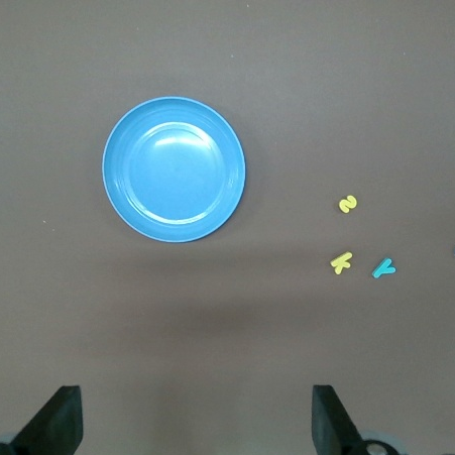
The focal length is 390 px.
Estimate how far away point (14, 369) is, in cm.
63.3
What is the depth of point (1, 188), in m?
0.571
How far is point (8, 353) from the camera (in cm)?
62.7
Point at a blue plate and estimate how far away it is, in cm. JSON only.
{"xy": [174, 158], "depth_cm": 55.3}
